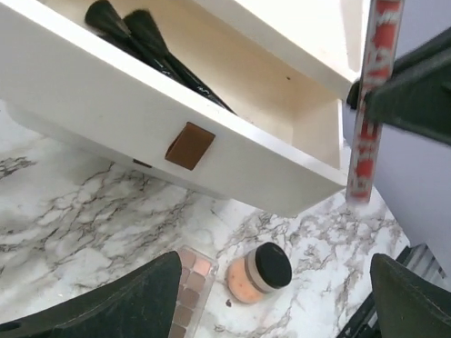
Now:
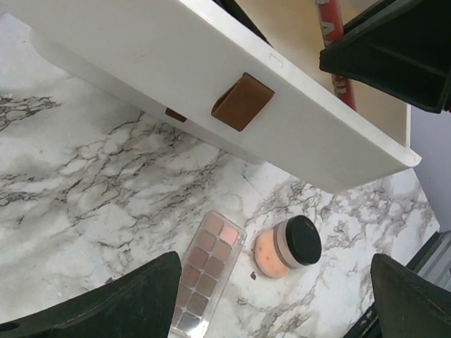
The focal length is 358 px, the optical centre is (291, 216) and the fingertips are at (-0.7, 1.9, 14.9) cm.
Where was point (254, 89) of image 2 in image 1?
[197, 134]
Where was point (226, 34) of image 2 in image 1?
[166, 93]
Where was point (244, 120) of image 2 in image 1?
[193, 160]
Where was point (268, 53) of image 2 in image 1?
[206, 105]
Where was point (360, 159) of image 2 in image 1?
[300, 184]
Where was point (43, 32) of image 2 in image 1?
[15, 103]
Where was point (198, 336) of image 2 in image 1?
out of view
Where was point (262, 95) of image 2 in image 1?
[205, 139]
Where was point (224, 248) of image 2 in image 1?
[198, 279]
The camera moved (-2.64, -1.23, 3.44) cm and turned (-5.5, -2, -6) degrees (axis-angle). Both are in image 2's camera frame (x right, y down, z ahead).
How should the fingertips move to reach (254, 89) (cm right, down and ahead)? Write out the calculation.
Match in image 1: (197, 134)
Lens distortion: small
With the camera's turn undone = (197, 134) rotated by (5.5, 2, 6) degrees = (219, 89)
Disparity in x = 219 - 254 = -35 px
Pixels from centre = 219 - 291 = -72 px
Depth = (focal length * move right - pixels from centre * move ahead) / disparity = (358 * (-2.64) - (-72) * 3.44) / (-35) = (-945.12 - (-247.68)) / (-35) = -697.44 / (-35) = 19.9 cm
Right of the camera = (x - centre x) * depth / focal length = (254 - 291) * 19.9 / 358 = -2.1 cm
Down from the camera = (y - centre y) * depth / focal length = (89 - 216) * 19.9 / 358 = -7.1 cm
Offset = (right, down, depth) - fingertips = (-2.1, -7.1, 19.9) - (-0.7, 1.9, 14.9) = (-1.4, -9.0, 5.0) cm
Would closing now pinch that exact spot? no
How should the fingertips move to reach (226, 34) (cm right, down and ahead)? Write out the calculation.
Match in image 1: (166, 93)
Lens distortion: small
With the camera's turn undone = (166, 93) rotated by (5.5, 2, 6) degrees = (191, 42)
Disparity in x = 191 - 226 = -35 px
Pixels from centre = 191 - 291 = -100 px
Depth = (focal length * move right - pixels from centre * move ahead) / disparity = (358 * (-2.64) - (-100) * 3.44) / (-35) = (-945.12 - (-344)) / (-35) = -601.12 / (-35) = 17.2 cm
Right of the camera = (x - centre x) * depth / focal length = (226 - 291) * 17.2 / 358 = -3.1 cm
Down from the camera = (y - centre y) * depth / focal length = (34 - 216) * 17.2 / 358 = -8.7 cm
Offset = (right, down, depth) - fingertips = (-3.1, -8.7, 17.2) - (-0.7, 1.9, 14.9) = (-2.4, -10.6, 2.3) cm
Would closing now pinch that exact spot? no
